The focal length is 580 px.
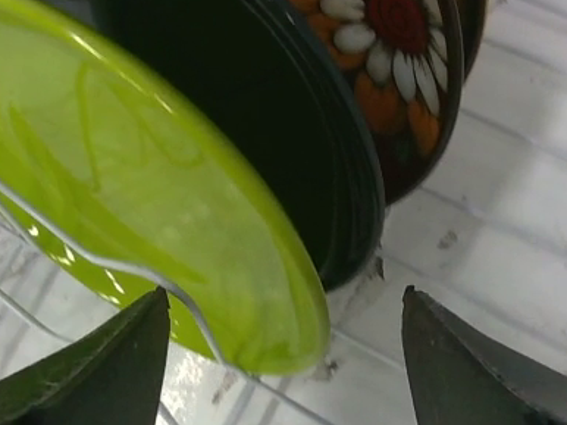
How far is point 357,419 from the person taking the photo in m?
0.213

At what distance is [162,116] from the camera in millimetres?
108

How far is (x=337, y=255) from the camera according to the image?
159 millimetres

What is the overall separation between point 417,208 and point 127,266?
0.118 meters

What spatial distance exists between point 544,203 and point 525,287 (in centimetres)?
3.3

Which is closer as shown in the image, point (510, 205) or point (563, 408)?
point (563, 408)

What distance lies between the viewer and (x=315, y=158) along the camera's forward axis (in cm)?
13.2

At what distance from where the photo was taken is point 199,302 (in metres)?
0.158

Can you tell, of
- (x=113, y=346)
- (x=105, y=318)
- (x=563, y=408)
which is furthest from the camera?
(x=105, y=318)

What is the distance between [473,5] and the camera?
140 mm

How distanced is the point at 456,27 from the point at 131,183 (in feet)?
0.263

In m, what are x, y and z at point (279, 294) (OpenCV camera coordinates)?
(-0.001, 0.019, 0.135)

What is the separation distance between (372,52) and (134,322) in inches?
3.60

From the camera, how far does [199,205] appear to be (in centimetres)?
12.4

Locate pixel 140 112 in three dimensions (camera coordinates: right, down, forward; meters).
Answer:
(-0.028, -0.019, 0.111)

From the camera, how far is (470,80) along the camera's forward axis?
0.231 m

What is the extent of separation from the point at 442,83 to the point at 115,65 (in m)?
0.075

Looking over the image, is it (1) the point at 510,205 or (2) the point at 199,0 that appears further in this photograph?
(1) the point at 510,205

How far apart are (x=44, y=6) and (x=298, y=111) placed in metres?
0.053

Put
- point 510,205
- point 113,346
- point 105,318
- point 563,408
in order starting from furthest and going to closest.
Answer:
point 105,318
point 510,205
point 113,346
point 563,408

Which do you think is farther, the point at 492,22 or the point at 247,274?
the point at 492,22

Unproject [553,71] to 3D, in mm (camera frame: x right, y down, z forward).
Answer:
(107, -56, 226)

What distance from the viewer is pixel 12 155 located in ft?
0.510
